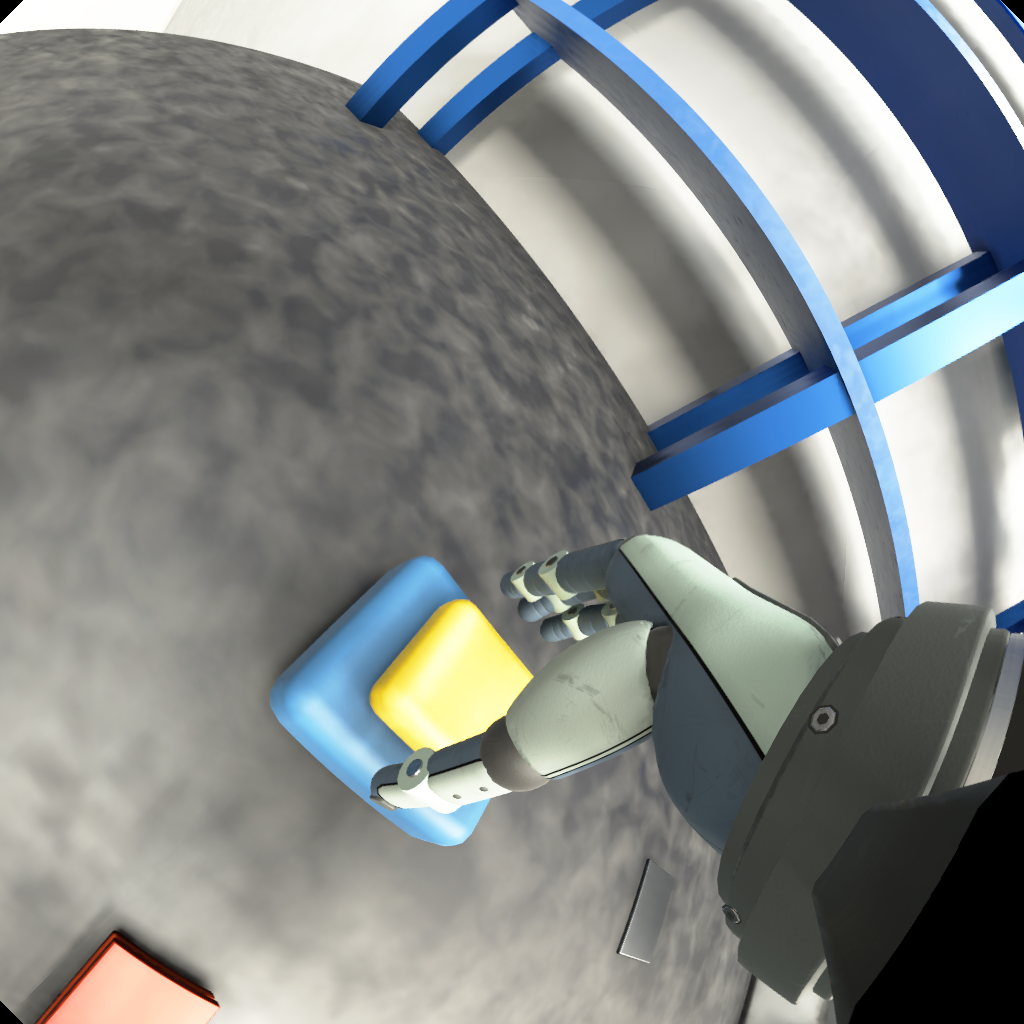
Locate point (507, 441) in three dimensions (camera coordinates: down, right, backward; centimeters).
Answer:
(-6.4, -0.4, -38.4)

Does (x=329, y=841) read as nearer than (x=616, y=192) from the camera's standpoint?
Yes

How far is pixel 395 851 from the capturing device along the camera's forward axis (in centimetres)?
16.0

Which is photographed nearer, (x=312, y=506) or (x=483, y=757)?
(x=483, y=757)

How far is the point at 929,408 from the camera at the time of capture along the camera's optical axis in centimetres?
59.4

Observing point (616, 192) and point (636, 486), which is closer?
point (636, 486)

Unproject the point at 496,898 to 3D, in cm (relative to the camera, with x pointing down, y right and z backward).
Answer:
(23.0, -0.9, -18.1)

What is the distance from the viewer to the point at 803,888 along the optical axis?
24mm

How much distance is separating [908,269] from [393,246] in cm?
96.3

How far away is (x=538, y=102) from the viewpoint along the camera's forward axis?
2.062 feet

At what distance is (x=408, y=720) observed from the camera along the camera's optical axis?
0.125 m

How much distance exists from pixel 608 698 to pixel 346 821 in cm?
16.6

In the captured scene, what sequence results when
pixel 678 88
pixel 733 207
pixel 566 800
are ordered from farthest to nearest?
1. pixel 678 88
2. pixel 733 207
3. pixel 566 800

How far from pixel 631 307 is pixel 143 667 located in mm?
933

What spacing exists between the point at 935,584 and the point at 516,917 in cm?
125.8

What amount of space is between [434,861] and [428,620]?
143 mm

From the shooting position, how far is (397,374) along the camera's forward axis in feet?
1.005

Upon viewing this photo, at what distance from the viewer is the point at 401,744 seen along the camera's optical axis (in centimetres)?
13.5

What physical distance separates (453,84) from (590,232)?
1.797 feet

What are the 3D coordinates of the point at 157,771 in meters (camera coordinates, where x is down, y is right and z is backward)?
(0.101, -0.139, -0.103)

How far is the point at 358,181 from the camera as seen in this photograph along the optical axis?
0.379 metres

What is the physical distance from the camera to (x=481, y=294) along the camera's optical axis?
0.479m

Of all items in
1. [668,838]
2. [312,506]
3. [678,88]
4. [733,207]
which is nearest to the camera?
[312,506]
